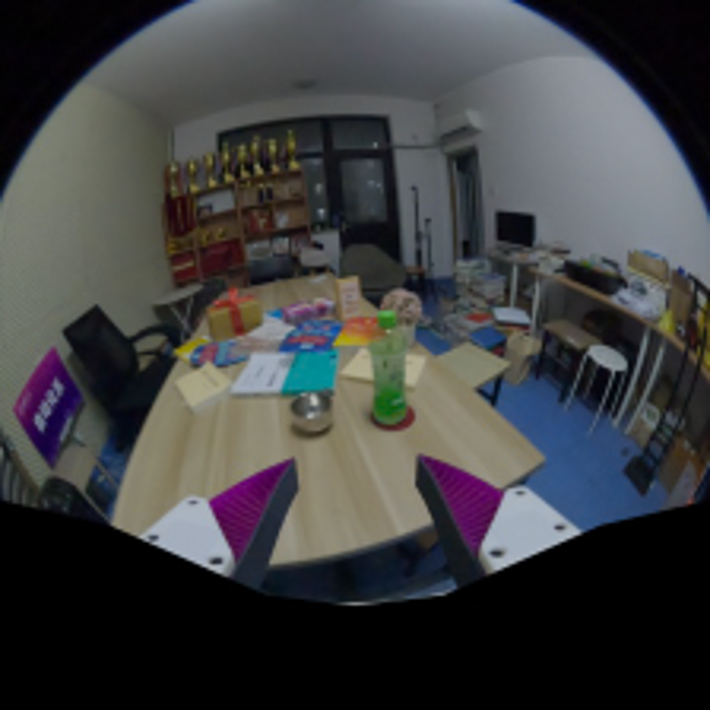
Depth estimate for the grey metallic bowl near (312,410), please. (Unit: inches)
Approx. 21.6 inches.
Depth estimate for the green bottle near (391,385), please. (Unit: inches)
Approx. 18.5 inches.
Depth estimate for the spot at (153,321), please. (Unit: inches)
Approx. 82.2 inches.
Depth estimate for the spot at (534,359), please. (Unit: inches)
Approx. 75.8 inches.
